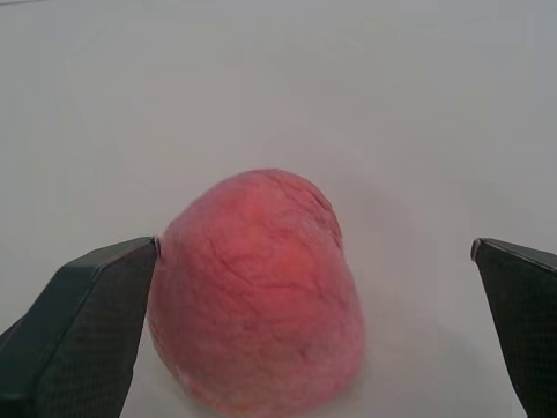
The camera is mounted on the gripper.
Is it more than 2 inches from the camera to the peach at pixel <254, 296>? Yes
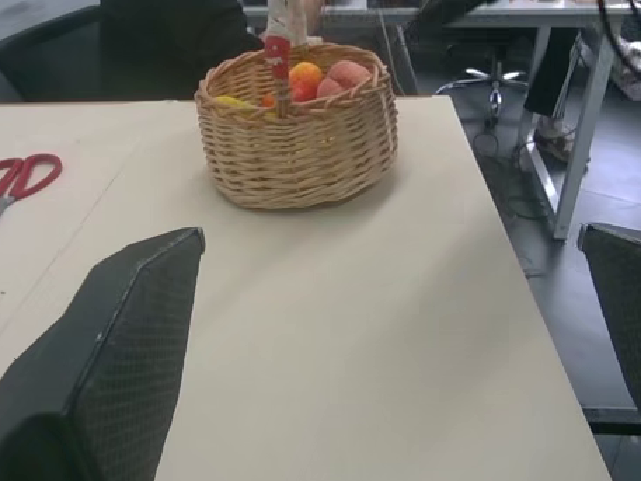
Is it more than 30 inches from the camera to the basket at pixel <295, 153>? No
